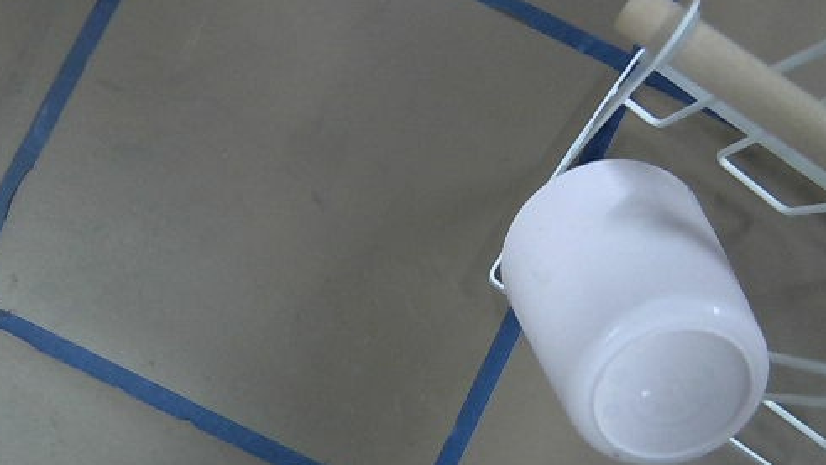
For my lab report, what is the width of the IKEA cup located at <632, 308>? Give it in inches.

My estimate is 2.4 inches.

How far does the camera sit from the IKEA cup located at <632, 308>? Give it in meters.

Maybe 0.212 meters.

